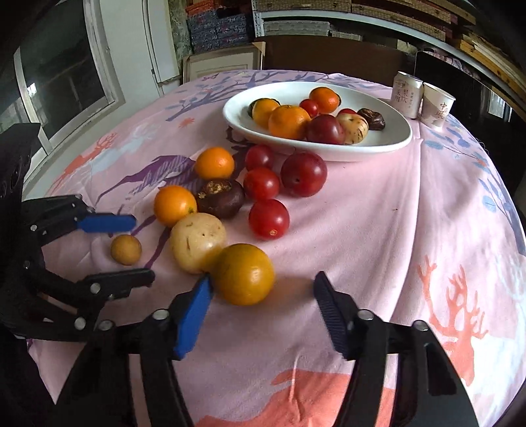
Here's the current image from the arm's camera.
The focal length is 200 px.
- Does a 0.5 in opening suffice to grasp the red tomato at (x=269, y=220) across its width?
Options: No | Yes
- No
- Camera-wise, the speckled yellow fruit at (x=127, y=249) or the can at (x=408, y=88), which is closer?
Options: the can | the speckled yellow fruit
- the speckled yellow fruit
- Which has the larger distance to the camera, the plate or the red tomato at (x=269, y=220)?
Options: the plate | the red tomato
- the plate
